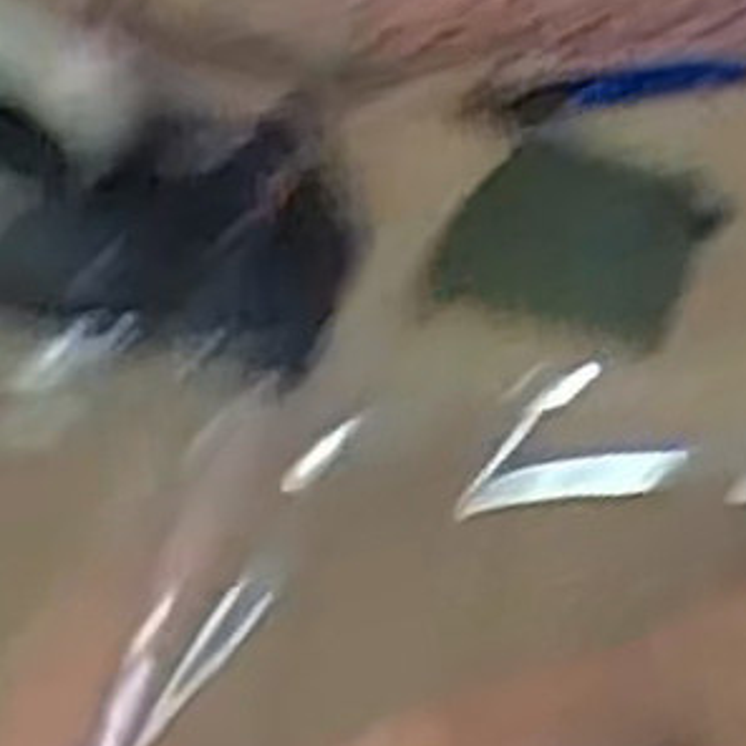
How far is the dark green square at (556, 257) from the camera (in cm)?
76.2
